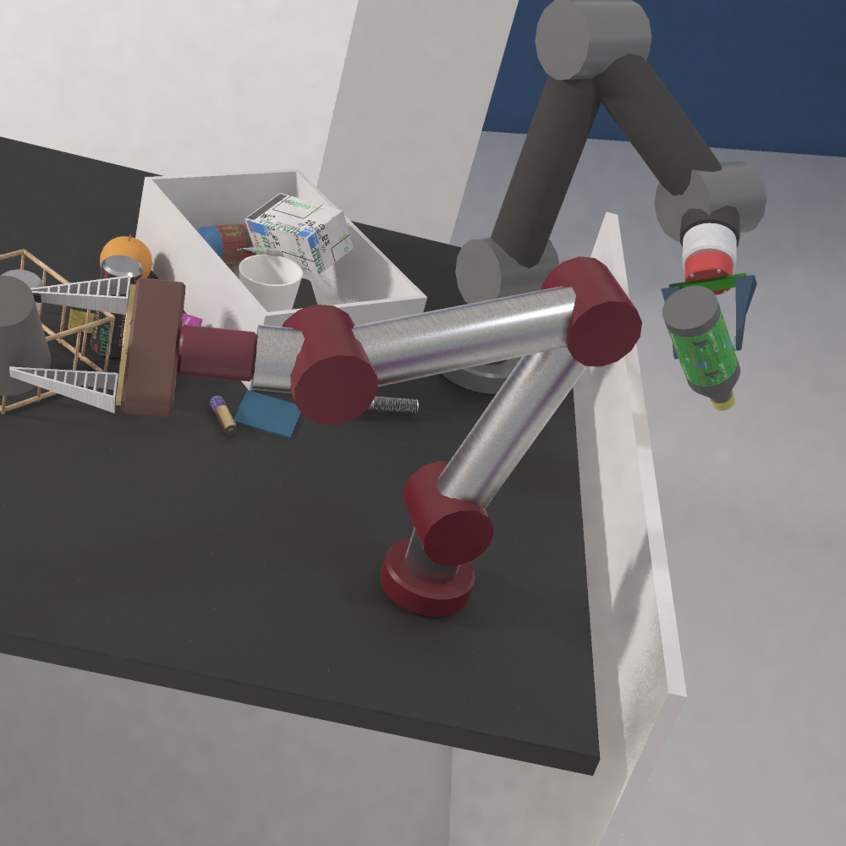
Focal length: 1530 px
Prompt: Need depth of the surface at [330, 241] from the camera. [meters] Number only.
Response: 2.16

Prompt: how far away is the cup at [271, 280] from the camera in this shot
[meters] Number only.
Response: 2.20

Prompt: Report the depth value at the surface at [732, 716]. [meters] Number only.
Response: 3.10

Prompt: depth of the box at [300, 232]
[meters] Number only.
Response: 2.14

Prompt: Has the bottle at [703, 343] got more than 3 m of space between it and the camera? Write 1 for yes and 0 for no.
Response: 0

Prompt: How far does the camera sit from the surface at [207, 357]? [meters] Number only.
Response: 1.46

